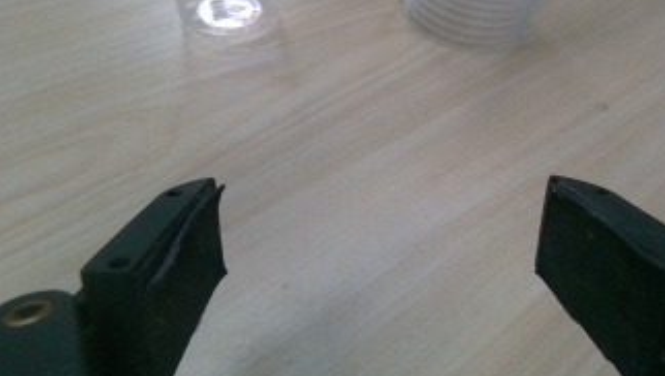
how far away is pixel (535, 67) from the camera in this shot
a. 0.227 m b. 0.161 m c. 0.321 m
a.
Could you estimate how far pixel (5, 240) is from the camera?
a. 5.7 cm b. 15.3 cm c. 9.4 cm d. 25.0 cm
b.
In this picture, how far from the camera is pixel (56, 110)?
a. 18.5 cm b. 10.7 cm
a.
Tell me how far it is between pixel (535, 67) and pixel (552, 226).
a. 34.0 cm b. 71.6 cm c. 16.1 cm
c.
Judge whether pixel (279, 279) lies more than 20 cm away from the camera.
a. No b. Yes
a.
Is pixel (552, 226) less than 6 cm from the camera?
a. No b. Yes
a.
